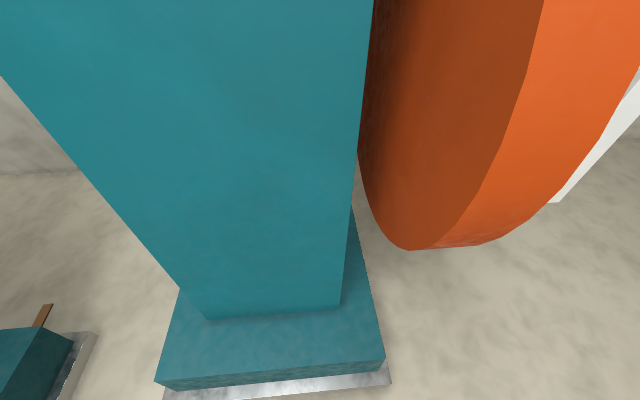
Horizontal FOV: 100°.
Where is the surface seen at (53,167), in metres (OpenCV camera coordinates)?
(-2.247, -0.274, 2.289)

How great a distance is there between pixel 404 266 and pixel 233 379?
1.10m

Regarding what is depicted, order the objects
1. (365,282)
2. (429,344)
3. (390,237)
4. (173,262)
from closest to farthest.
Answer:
(390,237) → (173,262) → (365,282) → (429,344)

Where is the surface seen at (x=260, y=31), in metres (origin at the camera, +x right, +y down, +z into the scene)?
(-0.089, -0.253, 0.408)

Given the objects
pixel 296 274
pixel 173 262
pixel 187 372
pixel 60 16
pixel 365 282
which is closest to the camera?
pixel 60 16

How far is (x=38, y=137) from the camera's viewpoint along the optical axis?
208.3cm

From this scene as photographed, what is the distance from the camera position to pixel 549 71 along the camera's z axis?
272mm

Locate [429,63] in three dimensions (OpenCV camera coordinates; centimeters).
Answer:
(18.8, -23.5, 46.7)

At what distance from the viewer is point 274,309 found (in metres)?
1.15

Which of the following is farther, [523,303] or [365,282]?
[523,303]

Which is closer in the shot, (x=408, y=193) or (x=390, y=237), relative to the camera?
(x=408, y=193)

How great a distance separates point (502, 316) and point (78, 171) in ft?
10.81

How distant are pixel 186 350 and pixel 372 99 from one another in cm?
118.3

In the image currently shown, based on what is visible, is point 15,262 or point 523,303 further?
point 15,262

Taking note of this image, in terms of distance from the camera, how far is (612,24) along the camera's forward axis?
259mm

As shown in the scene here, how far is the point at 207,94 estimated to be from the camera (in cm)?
46.9

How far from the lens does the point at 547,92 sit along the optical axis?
283 millimetres

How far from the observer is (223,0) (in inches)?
14.84

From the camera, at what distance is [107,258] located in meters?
1.74

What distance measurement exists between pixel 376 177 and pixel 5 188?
9.920 feet

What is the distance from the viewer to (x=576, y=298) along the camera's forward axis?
5.041 feet

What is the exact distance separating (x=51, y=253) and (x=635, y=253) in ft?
12.34

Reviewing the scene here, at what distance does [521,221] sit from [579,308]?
5.383 feet
